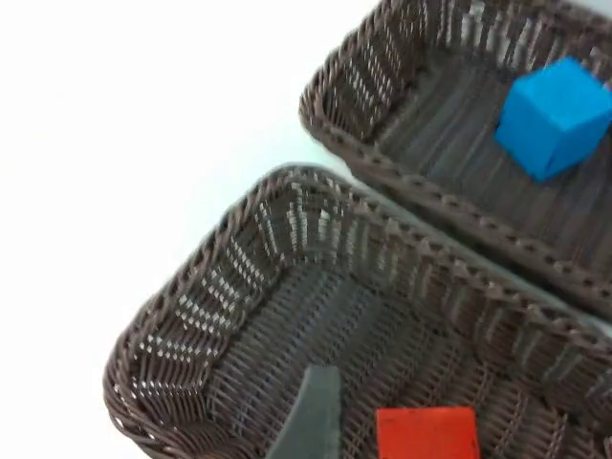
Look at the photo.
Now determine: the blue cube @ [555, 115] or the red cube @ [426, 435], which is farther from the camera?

the blue cube

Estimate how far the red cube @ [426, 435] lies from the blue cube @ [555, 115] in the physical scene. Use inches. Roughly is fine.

8 inches

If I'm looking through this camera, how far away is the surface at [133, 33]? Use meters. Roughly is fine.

0.52 meters

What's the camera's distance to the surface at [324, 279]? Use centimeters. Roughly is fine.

39 centimeters

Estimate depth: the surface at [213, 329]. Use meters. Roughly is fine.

0.37 meters

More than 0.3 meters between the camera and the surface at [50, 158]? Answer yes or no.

yes

